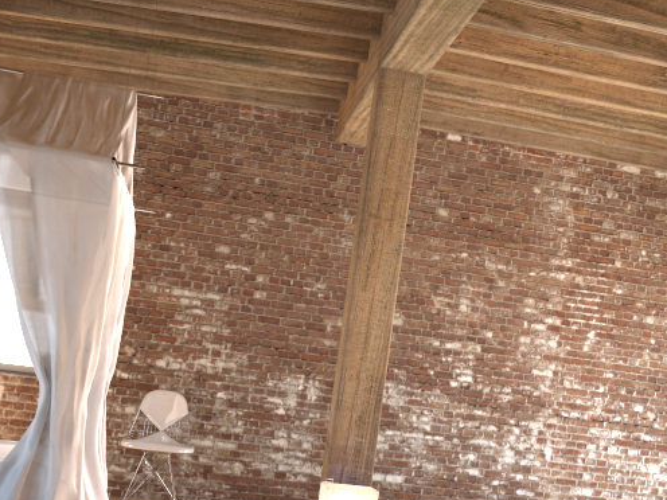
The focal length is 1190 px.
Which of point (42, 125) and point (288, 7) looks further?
point (288, 7)

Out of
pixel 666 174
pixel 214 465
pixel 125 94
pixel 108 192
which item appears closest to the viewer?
pixel 108 192

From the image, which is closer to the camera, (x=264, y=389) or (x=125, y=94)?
(x=125, y=94)

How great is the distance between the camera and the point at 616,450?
1024cm

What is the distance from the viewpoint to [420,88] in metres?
7.65

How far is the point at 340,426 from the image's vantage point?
24.2 ft

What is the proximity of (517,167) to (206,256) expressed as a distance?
2.77 metres

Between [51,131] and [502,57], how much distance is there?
9.79 ft

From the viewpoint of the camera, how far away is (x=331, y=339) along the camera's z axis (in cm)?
1007

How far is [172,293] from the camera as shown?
9.96 meters

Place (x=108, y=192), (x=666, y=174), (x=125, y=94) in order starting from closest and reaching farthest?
(x=108, y=192), (x=125, y=94), (x=666, y=174)

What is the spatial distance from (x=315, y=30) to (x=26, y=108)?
6.34 ft

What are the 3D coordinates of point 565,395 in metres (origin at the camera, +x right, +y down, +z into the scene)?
(2.04, 1.28, 10.24)

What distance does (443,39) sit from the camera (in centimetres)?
687

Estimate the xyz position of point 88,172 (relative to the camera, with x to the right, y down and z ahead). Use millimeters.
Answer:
(-1256, -392, 6470)

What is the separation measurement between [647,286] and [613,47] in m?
3.54

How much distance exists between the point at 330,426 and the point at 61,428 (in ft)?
5.95

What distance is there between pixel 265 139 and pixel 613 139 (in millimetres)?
2914

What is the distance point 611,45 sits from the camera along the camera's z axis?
7446 millimetres

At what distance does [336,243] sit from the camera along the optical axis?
10.1 m

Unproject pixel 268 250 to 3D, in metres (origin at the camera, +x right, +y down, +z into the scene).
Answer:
(-0.53, 0.01, 10.08)

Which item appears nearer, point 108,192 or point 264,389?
point 108,192

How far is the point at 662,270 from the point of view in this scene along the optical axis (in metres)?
10.5
